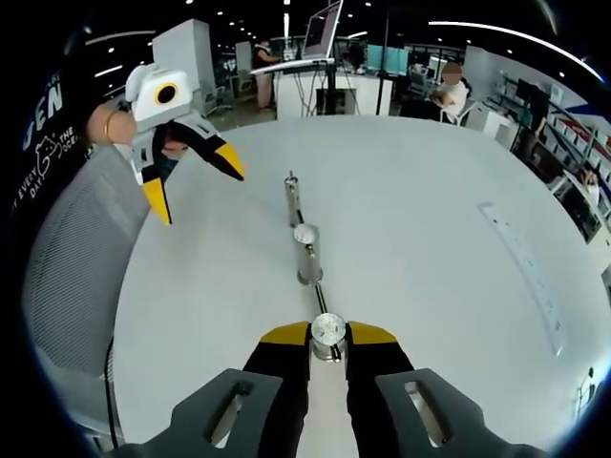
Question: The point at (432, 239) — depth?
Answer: In this image, the depth of the point at (432, 239) is roughly 22.4 centimetres.

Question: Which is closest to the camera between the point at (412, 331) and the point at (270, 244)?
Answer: Comparing the point at (412, 331) with the point at (270, 244), the nearer to the camera is the point at (412, 331).

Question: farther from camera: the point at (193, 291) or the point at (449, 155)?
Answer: Given the point at (193, 291) and the point at (449, 155), the farther one from the lens is the point at (449, 155).

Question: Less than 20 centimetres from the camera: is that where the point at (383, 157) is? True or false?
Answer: false

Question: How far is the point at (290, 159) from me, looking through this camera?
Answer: The depth at the point at (290, 159) is 34.6 centimetres.

